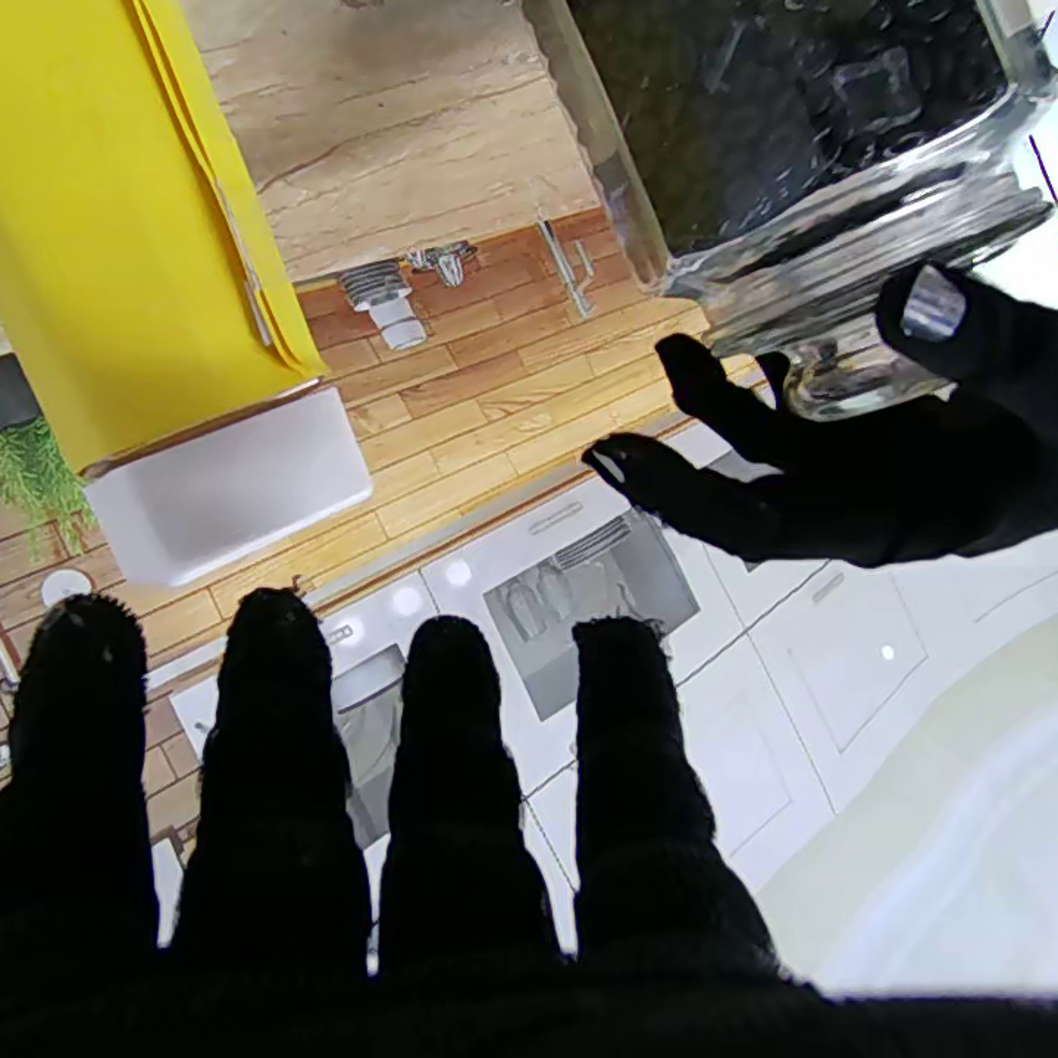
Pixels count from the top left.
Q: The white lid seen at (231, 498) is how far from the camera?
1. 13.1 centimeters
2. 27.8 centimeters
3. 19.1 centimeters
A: 3
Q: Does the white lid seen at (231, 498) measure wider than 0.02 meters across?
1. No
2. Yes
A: 2
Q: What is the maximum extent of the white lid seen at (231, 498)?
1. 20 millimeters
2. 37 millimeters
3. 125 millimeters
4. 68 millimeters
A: 4
